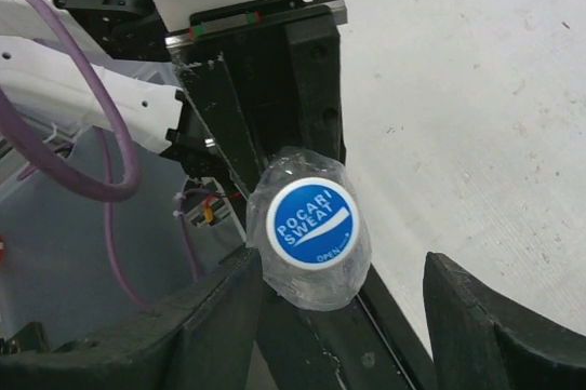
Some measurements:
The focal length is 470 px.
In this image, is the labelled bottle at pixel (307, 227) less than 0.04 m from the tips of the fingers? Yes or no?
Yes.
